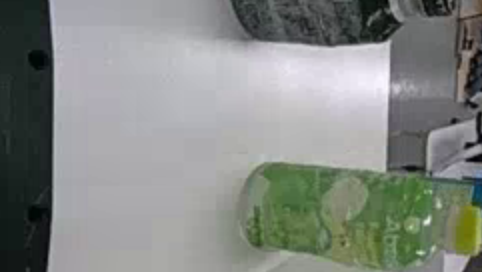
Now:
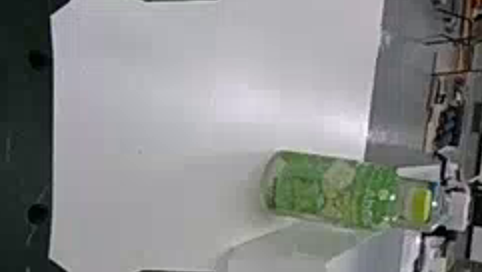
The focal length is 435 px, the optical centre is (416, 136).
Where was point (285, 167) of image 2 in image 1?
[269, 189]
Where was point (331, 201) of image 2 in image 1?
[337, 238]
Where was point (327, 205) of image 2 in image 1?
[332, 243]
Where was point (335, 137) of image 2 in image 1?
[345, 123]
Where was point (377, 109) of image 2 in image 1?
[402, 62]
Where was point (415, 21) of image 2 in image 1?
out of view
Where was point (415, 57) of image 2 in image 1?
hidden
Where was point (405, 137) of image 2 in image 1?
[434, 88]
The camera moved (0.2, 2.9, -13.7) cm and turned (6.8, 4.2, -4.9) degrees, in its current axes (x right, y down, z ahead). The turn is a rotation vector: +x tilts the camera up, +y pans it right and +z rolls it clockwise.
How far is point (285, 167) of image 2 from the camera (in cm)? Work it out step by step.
Same point in image 1: (269, 189)
Lens distortion: small
With the camera's turn undone = (269, 189) rotated by (-6.8, -4.2, 4.9) degrees = (223, 230)
Shift in y = 230 - 167 = 63 px
Pixels from centre = 230 - 136 = 94 px
Depth = (focal length * move down - pixels from centre * move ahead) / shift = (435 * 2.9 - 94 * (-13.7)) / 63 = (1261.5 - (-1287.8)) / 63 = 2549.3 / 63 = 40.5 cm
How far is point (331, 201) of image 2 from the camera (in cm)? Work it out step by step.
Same point in image 1: (337, 238)
Lens distortion: small
With the camera's turn undone = (337, 238) rotated by (-6.8, -4.2, 4.9) degrees = (289, 288)
Shift in y = 288 - 201 = 87 px
Pixels from centre = 288 - 136 = 152 px
Depth = (focal length * move down - pixels from centre * move ahead) / shift = (435 * 2.9 - 152 * (-13.7)) / 87 = (1261.5 - (-2082.4)) / 87 = 3343.9 / 87 = 38.4 cm
